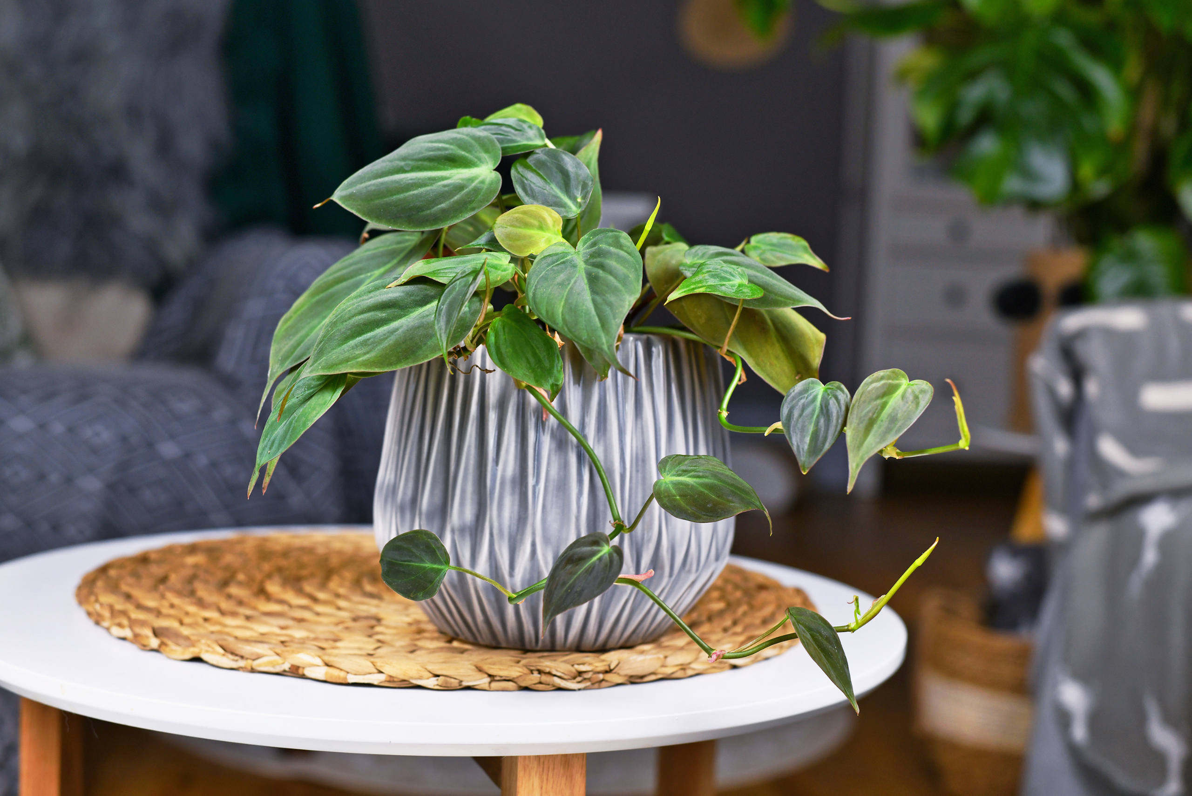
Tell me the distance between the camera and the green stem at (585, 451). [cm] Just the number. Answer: 77.8
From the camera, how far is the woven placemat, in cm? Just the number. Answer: 90.2
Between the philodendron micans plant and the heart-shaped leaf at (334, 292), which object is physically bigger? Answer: philodendron micans plant
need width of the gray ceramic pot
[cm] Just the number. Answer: 18.2
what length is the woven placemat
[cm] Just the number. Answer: 40.2
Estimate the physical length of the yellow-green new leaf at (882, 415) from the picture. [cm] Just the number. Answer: 5.9
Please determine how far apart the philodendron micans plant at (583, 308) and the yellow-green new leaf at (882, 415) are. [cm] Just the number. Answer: 15.0
